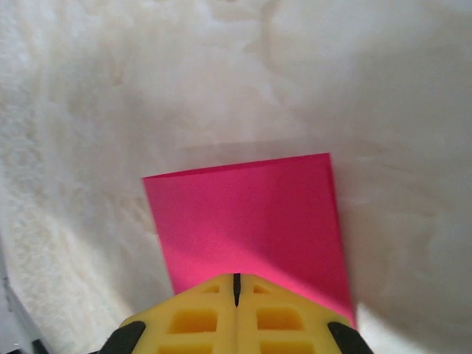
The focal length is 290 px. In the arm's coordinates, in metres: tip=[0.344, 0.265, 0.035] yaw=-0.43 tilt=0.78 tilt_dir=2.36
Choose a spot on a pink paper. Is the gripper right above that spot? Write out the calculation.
Pink paper: at (261, 217)
Where the gripper would land: (269, 270)
Gap right in the image ≈ -0.003 m
Gap up in the image ≈ 0.019 m
Image right, in the arm's axes = (cos(yaw), sin(yaw)) = (cos(-0.43), sin(-0.43)) = (0.909, -0.417)
Image up, in the arm's axes = (-sin(yaw), cos(yaw)) = (0.417, 0.909)
Move = gap right * image right + gap up * image up = -0.003 * (0.909, -0.417) + 0.019 * (0.417, 0.909) = (0.005, 0.019) m
Target = tip + move = (0.344, 0.265) + (0.005, 0.019) = (0.349, 0.284) m
Length of the move = sqrt(0.005^2 + 0.019^2) = 0.01965 m
Lined up (within 0.02 m)? 0.01965 < 0.02, so yes
